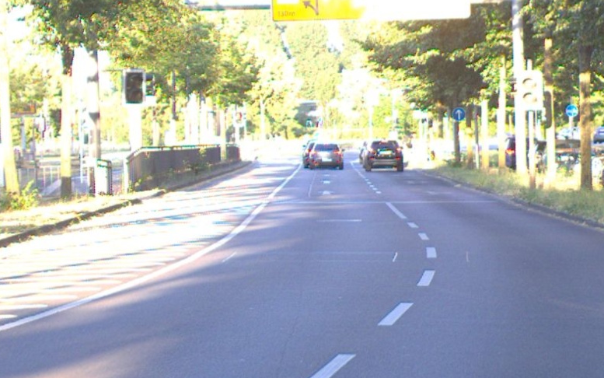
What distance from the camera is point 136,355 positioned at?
1763 centimetres

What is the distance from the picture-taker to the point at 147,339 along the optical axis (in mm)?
19013

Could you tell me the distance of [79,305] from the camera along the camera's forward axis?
74.5 feet

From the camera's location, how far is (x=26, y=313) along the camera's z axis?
70.8 ft

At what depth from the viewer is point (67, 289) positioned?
999 inches

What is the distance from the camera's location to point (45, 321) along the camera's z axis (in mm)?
20728
